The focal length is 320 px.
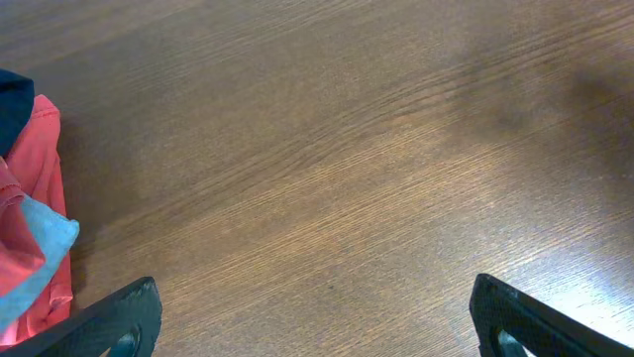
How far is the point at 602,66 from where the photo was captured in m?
0.344

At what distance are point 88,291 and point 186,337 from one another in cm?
10.9

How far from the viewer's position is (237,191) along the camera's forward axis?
32.5cm

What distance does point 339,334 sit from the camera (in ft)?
0.896

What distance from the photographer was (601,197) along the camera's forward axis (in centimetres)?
29.7

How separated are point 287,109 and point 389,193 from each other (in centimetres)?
14.3

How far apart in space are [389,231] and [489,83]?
0.654ft

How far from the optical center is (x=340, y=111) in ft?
1.143

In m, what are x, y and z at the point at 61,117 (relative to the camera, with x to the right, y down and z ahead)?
(-0.301, -0.073, 0.374)

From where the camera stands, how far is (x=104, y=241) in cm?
31.7

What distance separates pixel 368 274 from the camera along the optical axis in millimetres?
289

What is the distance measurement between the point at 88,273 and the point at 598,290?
1.514 ft

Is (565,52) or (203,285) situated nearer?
(203,285)

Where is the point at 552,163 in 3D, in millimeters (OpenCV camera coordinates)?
(229, -16, 312)

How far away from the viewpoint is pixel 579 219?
29.2 cm

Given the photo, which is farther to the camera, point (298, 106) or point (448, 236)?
point (298, 106)

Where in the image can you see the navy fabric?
(12, 103)
